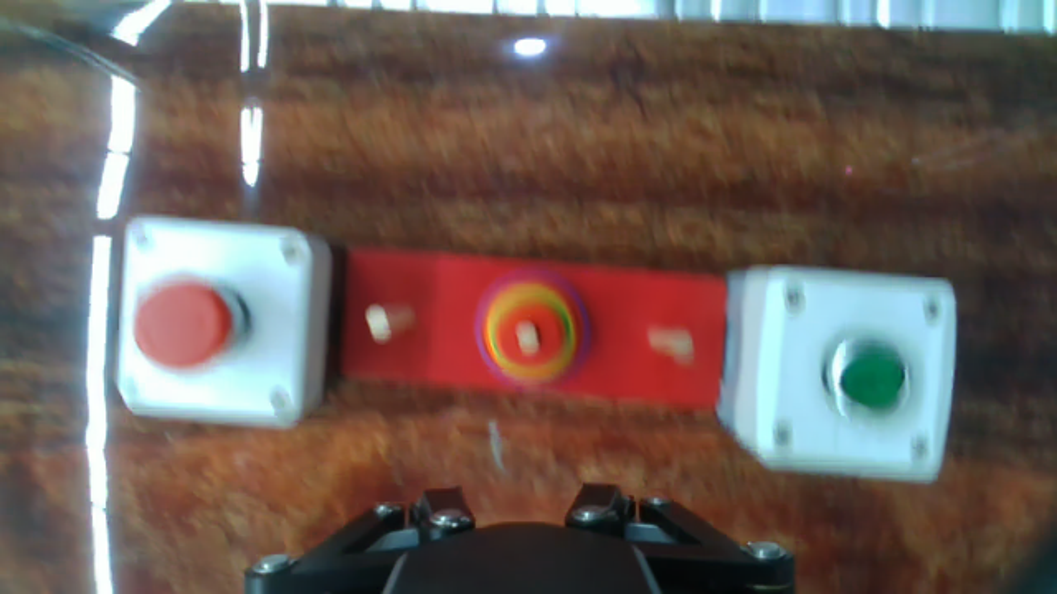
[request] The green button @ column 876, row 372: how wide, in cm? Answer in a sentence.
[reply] A gripper closing on the green button @ column 876, row 372 needs an opening of about 2.1 cm.
